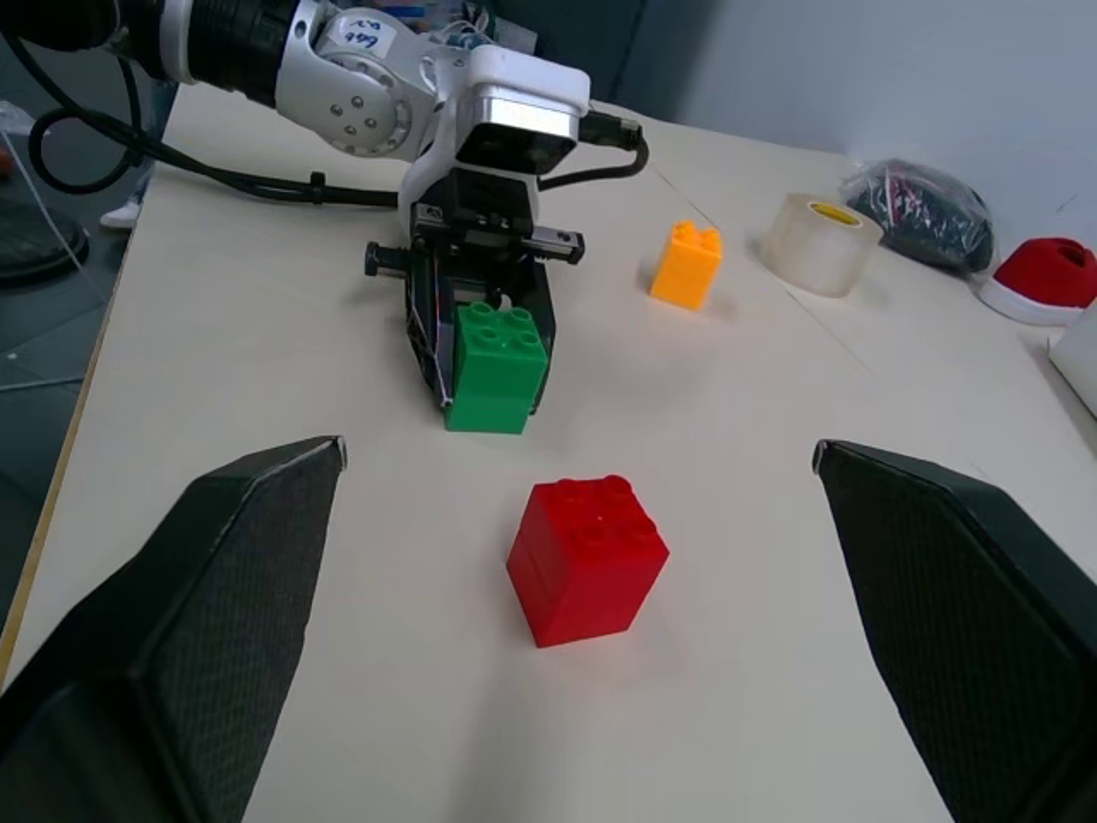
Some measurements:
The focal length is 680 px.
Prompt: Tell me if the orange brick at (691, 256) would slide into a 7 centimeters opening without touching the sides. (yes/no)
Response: yes

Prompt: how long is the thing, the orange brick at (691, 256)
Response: 4.5 centimeters

